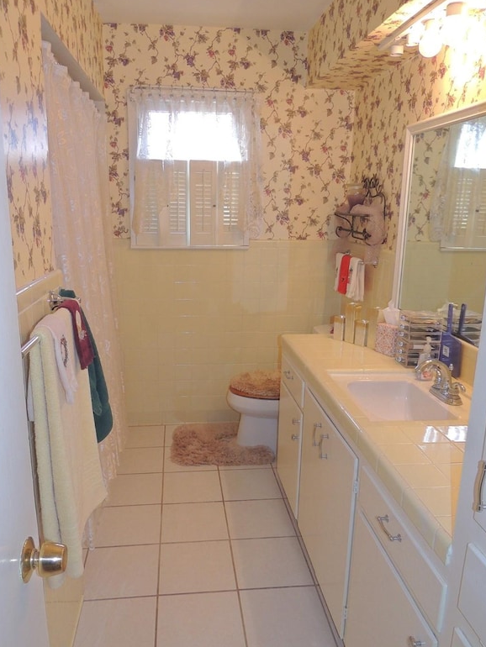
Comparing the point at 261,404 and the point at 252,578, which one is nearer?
the point at 252,578

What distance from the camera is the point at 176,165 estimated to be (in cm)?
312

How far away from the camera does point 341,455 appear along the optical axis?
1.69 meters

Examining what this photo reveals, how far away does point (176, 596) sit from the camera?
6.62 feet

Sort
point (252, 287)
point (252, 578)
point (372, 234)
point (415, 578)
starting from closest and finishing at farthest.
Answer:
point (415, 578) → point (252, 578) → point (372, 234) → point (252, 287)

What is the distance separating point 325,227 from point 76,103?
1.81 metres

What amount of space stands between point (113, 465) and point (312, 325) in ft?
5.47

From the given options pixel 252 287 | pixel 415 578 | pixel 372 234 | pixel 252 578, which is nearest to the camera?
pixel 415 578

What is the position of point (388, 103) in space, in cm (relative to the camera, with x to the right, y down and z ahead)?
(79, -119, 262)

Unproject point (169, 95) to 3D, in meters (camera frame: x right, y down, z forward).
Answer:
(-0.46, -1.43, 3.03)

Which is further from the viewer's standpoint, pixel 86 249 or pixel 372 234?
pixel 372 234

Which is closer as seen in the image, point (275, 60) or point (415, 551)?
point (415, 551)

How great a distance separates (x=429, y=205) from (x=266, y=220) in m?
1.30

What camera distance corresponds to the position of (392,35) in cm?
194

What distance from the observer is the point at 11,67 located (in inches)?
50.8

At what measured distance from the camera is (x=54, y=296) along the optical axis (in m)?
1.62

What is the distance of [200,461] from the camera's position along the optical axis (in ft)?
9.93

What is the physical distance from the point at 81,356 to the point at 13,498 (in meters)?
0.88

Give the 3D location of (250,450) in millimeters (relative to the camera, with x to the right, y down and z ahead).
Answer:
(45, 811, 3099)

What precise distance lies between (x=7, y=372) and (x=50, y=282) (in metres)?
0.97

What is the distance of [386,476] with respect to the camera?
1321 mm

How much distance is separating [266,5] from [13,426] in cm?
274

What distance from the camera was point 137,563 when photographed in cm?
219
